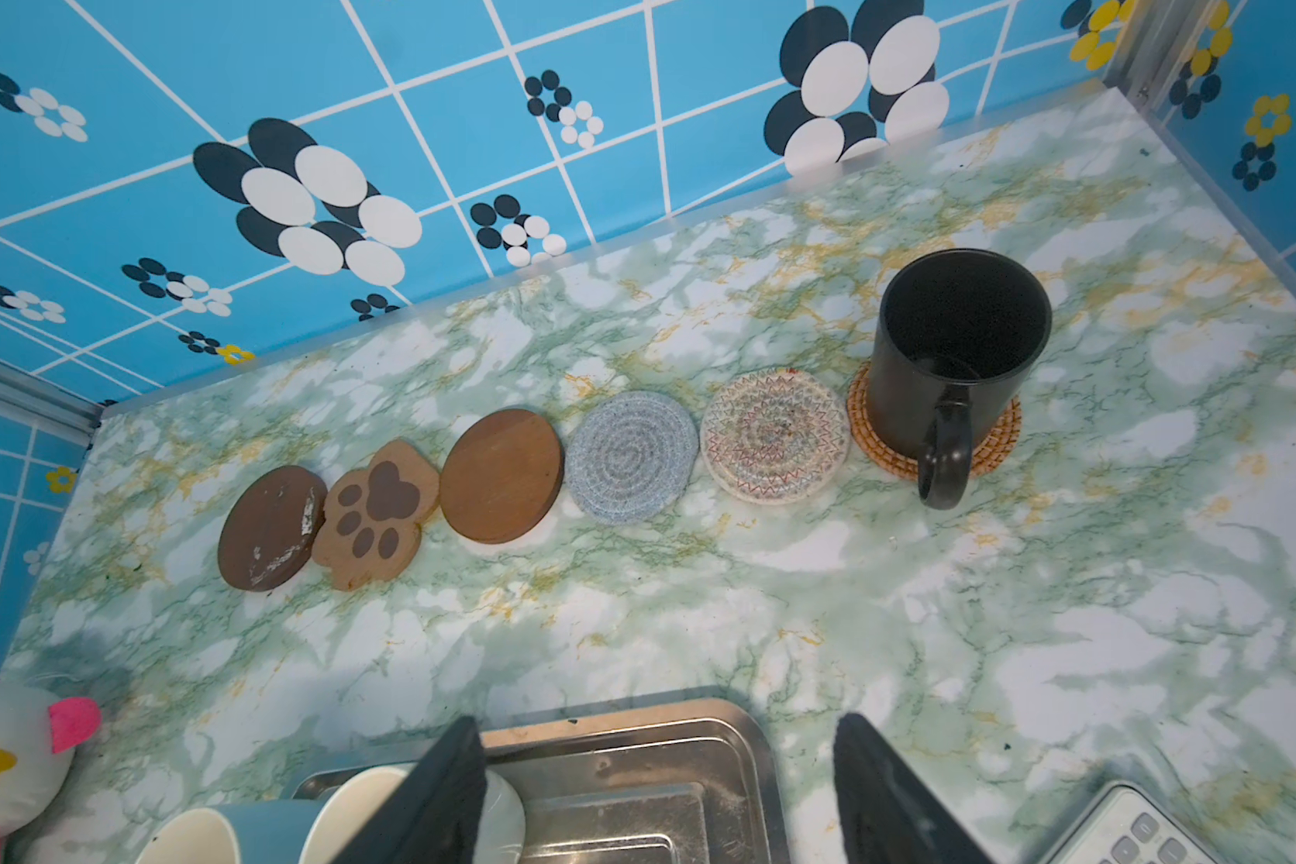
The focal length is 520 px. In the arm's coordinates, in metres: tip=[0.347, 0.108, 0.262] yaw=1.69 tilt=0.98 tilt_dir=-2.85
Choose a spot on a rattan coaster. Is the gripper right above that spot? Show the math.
Rattan coaster: pixel (999, 445)
Where the gripper would land: (753, 751)
Gap right in the image ≈ 0.172 m
Gap up in the image ≈ 0.163 m
Image right, in the arm's axes = (cos(yaw), sin(yaw)) = (cos(1.69), sin(1.69)) = (-0.119, 0.993)
Image up, in the arm's axes = (-sin(yaw), cos(yaw)) = (-0.993, -0.119)
Move = gap right * image right + gap up * image up = 0.172 * (-0.119, 0.993) + 0.163 * (-0.993, -0.119) = (-0.182, 0.151) m
Goal = tip + move = (0.347, 0.108) + (-0.182, 0.151) = (0.165, 0.259) m
Distance to move = sqrt((-0.182)^2 + 0.151^2) = 0.236 m
Lined up (within 0.02 m)? 0.236 >= 0.02, so no
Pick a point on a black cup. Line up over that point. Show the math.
Black cup: pixel (953, 357)
Where the gripper would land: (753, 751)
Gap right in the image ≈ 0.153 m
Gap up in the image ≈ 0.217 m
Image right, in the arm's axes = (cos(yaw), sin(yaw)) = (cos(1.69), sin(1.69)) = (-0.119, 0.993)
Image up, in the arm's axes = (-sin(yaw), cos(yaw)) = (-0.993, -0.119)
Move = gap right * image right + gap up * image up = 0.153 * (-0.119, 0.993) + 0.217 * (-0.993, -0.119) = (-0.234, 0.126) m
Goal = tip + move = (0.347, 0.108) + (-0.234, 0.126) = (0.113, 0.234) m
Distance to move = sqrt((-0.234)^2 + 0.126^2) = 0.266 m
Lined up to begin with (within 0.02 m)? 0.266 >= 0.02, so no
